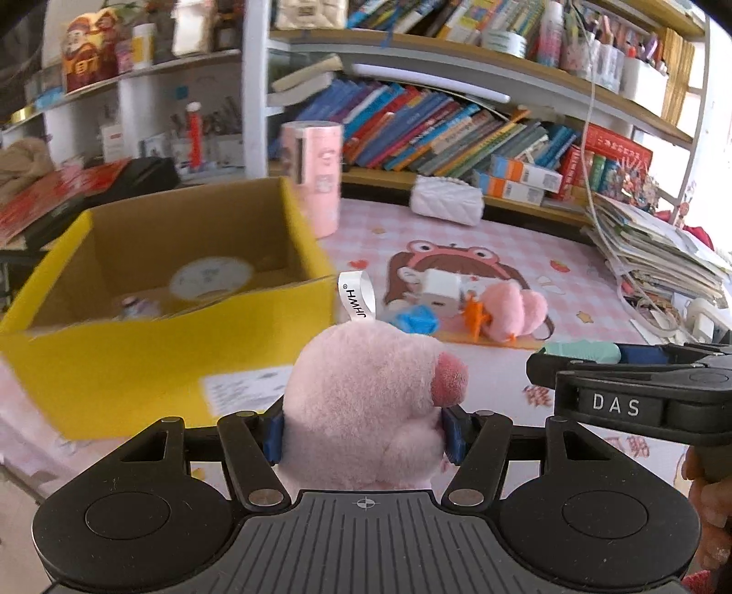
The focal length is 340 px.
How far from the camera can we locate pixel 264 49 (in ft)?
1.48

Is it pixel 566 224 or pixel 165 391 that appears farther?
pixel 566 224

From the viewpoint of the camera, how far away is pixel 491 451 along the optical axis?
0.253 feet

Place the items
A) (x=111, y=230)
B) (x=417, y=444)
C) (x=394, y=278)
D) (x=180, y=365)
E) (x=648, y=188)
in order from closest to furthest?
(x=417, y=444), (x=180, y=365), (x=111, y=230), (x=394, y=278), (x=648, y=188)

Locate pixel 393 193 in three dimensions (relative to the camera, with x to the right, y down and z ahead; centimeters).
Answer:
(4.9, -23.5, 63.0)

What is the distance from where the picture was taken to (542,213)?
1.965ft

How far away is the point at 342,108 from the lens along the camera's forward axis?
587 mm

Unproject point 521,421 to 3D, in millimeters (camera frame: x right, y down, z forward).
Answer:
(128, 89, 256)

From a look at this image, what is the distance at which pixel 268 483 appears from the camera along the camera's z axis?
0.07 metres

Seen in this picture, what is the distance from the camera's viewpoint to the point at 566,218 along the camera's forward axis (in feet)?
1.95

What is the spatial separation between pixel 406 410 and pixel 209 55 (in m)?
0.76

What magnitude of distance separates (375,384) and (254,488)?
0.06 m

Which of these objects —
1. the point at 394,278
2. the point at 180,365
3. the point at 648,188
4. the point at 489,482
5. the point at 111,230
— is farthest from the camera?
the point at 648,188

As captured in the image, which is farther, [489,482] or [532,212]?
[532,212]

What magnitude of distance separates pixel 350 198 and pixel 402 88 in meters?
0.25

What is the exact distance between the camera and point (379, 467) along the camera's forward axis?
0.354 feet

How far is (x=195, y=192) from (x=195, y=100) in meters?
0.73

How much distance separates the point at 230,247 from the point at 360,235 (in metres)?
0.20

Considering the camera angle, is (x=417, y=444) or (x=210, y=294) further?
(x=210, y=294)

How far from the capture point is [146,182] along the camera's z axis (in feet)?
1.84

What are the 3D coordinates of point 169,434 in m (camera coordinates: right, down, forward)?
(-0.055, 0.033, 0.079)

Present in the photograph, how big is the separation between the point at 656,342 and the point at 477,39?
1.976 feet

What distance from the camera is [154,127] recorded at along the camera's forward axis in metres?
0.70
